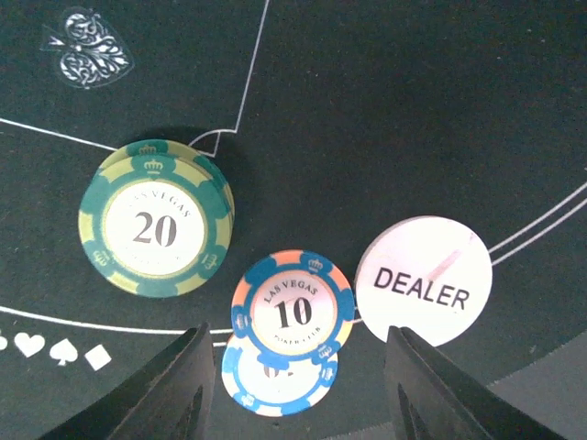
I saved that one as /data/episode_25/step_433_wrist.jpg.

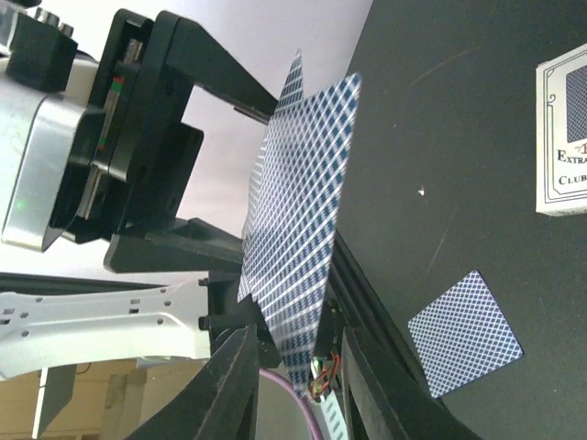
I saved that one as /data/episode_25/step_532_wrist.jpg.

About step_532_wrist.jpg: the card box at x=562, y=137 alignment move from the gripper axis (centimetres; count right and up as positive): [14.2, 2.8]
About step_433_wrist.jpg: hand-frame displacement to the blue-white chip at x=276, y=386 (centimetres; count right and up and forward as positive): [-0.8, -3.3, 1.4]
